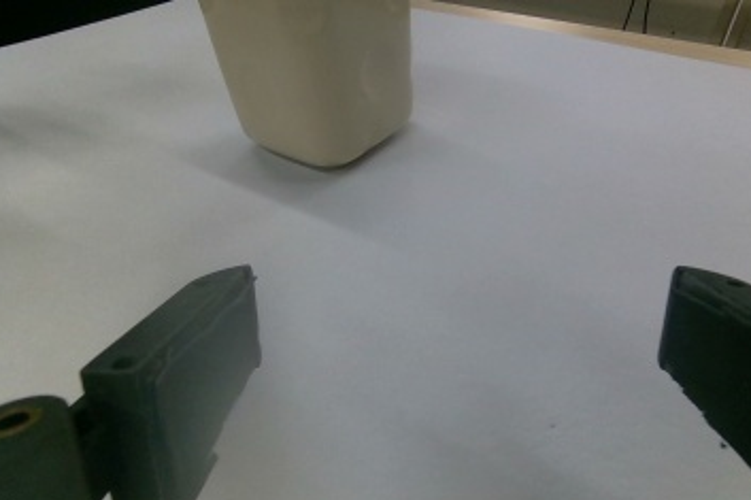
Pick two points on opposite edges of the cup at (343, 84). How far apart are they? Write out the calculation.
True size ~ 9.5 cm
Opposite edges: (226, 84), (411, 84)
Size in the image = 411 - 226 = 185 px
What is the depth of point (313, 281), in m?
0.186
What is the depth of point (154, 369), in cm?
6.1
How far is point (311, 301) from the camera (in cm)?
17.9
